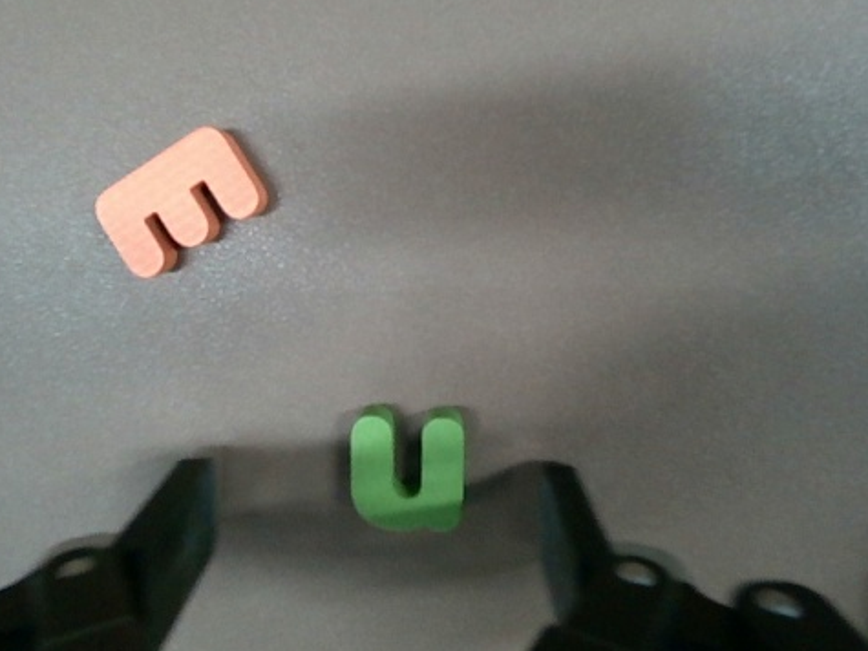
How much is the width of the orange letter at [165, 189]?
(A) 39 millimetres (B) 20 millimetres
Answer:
(B) 20 millimetres
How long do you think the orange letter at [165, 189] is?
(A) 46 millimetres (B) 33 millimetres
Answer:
(B) 33 millimetres
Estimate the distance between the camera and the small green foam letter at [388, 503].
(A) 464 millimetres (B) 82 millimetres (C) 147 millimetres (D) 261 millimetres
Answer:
(C) 147 millimetres
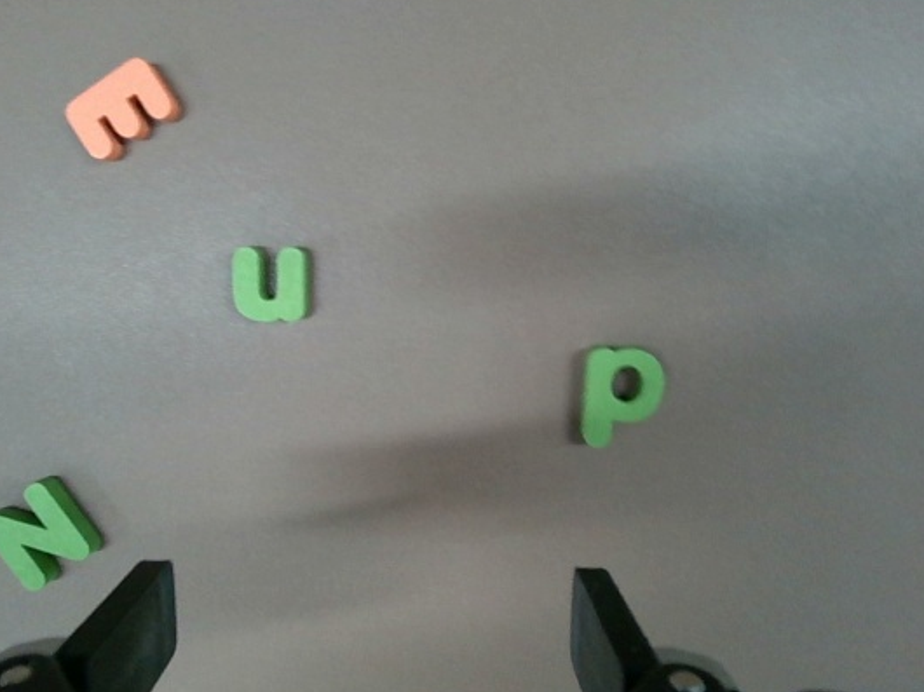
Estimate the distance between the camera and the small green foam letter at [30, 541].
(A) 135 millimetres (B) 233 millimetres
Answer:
(B) 233 millimetres
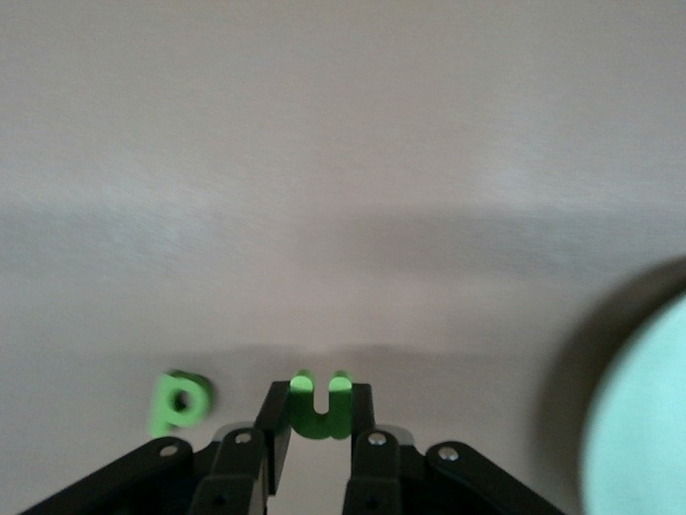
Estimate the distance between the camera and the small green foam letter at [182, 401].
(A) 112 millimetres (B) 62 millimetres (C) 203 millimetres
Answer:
(C) 203 millimetres
